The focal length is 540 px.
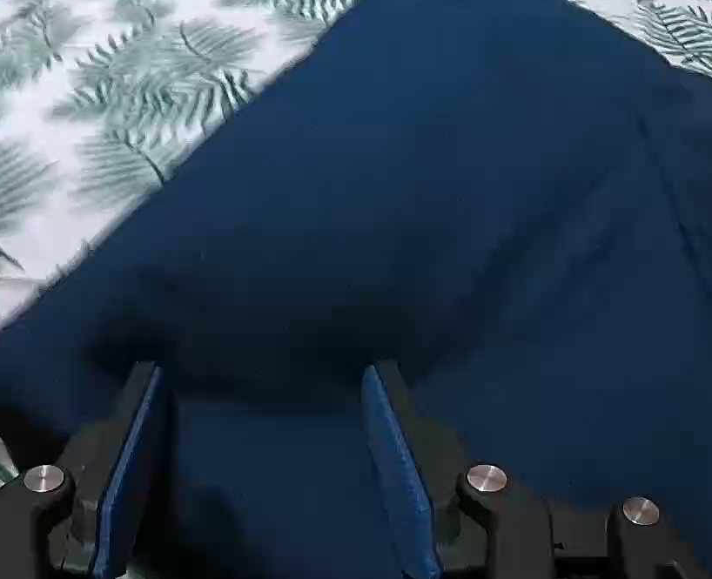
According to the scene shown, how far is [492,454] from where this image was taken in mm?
126

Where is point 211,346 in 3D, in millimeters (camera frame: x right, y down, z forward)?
(-34, 14, 124)

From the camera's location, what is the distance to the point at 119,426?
86 millimetres

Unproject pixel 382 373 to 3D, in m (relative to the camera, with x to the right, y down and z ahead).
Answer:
(0.006, 0.017, 0.108)

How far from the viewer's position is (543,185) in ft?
0.563

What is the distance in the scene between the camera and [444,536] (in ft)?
0.233

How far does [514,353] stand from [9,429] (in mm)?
133

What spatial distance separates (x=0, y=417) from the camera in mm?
106

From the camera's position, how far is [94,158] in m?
0.263

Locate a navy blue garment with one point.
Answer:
(450,205)

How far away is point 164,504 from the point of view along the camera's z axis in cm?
10.6

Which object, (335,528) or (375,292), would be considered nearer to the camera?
(335,528)

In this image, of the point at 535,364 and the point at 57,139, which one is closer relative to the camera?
the point at 535,364

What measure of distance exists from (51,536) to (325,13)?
0.421 metres

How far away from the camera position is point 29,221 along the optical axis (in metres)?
0.225

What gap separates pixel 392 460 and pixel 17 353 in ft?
0.289

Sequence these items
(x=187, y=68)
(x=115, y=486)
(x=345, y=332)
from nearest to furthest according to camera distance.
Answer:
(x=115, y=486) < (x=345, y=332) < (x=187, y=68)

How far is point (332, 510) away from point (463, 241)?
8.4 cm
